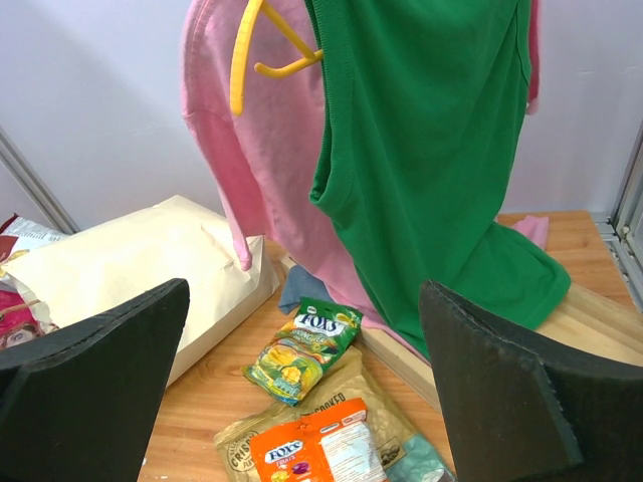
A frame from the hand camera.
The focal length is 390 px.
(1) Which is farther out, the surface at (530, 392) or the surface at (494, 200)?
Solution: When the surface at (530, 392) and the surface at (494, 200) are compared by camera distance, the farther is the surface at (494, 200).
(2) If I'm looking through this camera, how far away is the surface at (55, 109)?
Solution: The surface at (55, 109) sits 765 millimetres from the camera.
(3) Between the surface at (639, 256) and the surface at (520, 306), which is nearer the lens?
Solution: In the depth comparison of the surface at (520, 306) and the surface at (639, 256), the closer one is the surface at (520, 306).
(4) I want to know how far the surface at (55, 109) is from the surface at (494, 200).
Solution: The estimated distance from the surface at (494, 200) to the surface at (55, 109) is 817 millimetres.
